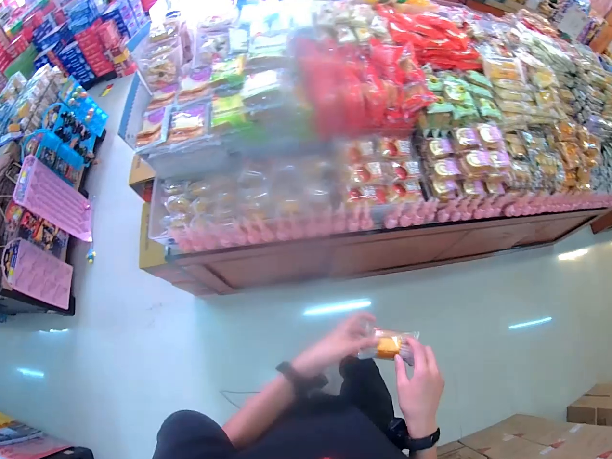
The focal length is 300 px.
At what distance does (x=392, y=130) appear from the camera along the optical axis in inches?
35.50

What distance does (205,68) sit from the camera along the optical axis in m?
0.812

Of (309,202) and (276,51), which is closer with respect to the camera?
(276,51)

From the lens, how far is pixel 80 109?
1.576m

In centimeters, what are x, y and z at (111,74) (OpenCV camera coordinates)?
(-202.8, -166.4, 228.7)

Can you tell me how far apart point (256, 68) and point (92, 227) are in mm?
1694

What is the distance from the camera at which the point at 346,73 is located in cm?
77.4

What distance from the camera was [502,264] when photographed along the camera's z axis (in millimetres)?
1641

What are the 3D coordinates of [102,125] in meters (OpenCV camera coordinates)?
(-1.685, -0.901, 1.927)

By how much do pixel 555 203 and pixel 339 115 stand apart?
3.204 feet

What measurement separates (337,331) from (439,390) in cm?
20.0

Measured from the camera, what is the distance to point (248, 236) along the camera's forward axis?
0.884m

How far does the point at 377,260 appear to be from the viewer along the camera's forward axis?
1.400 metres

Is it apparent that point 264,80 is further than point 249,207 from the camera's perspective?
No

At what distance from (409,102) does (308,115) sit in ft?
1.016

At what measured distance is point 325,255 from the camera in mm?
1214

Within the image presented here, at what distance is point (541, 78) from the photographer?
73.9 centimetres

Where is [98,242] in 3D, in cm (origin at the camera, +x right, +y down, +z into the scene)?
(-144.7, 6.2, 169.2)

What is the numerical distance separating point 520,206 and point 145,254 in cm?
149.2

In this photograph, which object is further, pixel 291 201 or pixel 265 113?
pixel 291 201

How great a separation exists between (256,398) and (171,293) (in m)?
1.406
